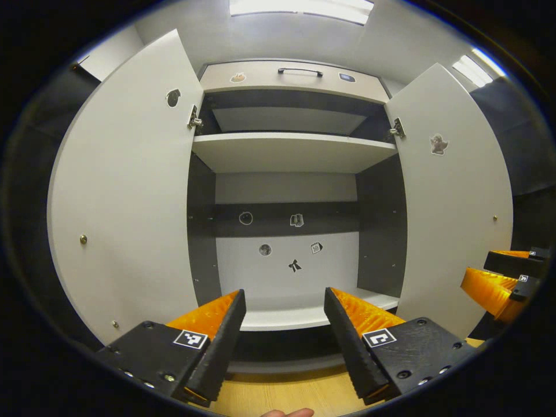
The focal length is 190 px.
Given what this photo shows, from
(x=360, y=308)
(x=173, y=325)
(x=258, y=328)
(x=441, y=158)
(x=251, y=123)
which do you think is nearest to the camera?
(x=173, y=325)

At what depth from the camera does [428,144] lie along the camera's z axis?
232mm

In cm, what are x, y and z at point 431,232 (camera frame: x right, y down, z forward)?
(27.1, 4.8, 24.3)

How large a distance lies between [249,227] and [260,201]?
96 millimetres

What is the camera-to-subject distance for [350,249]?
0.561m

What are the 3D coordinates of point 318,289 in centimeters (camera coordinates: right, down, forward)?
(13.3, 30.5, 55.1)

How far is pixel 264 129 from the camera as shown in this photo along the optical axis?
0.530 meters

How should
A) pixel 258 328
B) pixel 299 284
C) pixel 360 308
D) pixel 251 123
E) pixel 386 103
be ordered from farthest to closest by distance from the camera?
pixel 299 284
pixel 251 123
pixel 386 103
pixel 258 328
pixel 360 308

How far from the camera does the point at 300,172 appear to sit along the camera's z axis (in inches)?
21.67

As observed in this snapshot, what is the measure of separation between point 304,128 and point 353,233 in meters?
0.413

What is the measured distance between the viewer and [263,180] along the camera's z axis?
0.551m

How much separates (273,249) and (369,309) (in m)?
0.462

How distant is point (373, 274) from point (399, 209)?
0.243 meters

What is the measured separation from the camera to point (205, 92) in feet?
0.960

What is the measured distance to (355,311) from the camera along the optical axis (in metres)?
0.098

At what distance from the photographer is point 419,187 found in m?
0.274

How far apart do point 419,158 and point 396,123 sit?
4.49 inches

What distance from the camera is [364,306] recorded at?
10.2 cm

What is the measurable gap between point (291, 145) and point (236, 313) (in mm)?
329

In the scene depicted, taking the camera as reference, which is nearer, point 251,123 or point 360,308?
point 360,308

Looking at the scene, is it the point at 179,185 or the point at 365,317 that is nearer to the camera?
the point at 365,317

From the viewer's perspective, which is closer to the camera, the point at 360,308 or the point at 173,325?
the point at 173,325

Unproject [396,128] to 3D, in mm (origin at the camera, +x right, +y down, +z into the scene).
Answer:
(255, -201, 310)
